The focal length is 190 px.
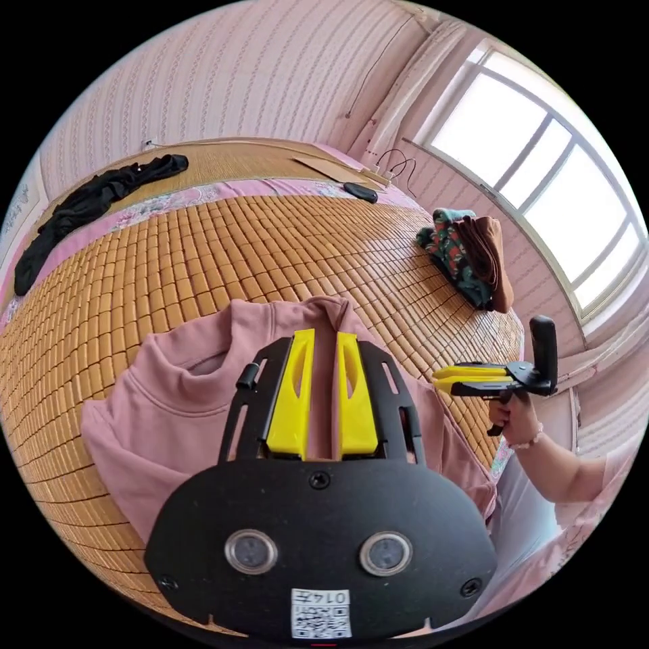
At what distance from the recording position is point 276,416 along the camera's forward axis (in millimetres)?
70

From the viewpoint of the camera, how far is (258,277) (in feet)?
0.977

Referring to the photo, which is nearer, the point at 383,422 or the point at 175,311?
the point at 383,422

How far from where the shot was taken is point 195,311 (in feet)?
0.766

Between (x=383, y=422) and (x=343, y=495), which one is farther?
(x=383, y=422)

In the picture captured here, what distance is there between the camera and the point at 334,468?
0.162 ft

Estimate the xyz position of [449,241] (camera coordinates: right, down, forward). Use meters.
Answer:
(0.378, -0.279, 0.472)

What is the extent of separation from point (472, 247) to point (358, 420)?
602mm

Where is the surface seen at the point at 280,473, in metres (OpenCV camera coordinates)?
(-0.013, 0.042, 0.047)

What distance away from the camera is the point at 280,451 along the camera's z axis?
60mm

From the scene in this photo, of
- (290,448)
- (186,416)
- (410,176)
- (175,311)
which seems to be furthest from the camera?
(410,176)

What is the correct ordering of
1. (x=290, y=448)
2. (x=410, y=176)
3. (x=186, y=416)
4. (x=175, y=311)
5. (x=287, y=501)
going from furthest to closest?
(x=410, y=176)
(x=175, y=311)
(x=186, y=416)
(x=290, y=448)
(x=287, y=501)

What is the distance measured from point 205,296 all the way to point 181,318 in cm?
4.9

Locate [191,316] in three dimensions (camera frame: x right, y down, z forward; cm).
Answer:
(-18.8, -2.2, 22.9)

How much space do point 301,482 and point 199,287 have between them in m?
0.301

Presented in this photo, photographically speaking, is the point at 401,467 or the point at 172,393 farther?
the point at 172,393

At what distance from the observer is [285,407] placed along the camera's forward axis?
0.075 metres

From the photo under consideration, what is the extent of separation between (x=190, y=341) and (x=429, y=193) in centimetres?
188.4

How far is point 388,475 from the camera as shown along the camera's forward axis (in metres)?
0.046

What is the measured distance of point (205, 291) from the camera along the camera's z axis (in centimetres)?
25.3

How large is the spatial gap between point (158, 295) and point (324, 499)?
1.076 ft

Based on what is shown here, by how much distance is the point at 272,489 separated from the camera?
1.69 inches

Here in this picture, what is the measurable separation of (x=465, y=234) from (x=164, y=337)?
0.700 m
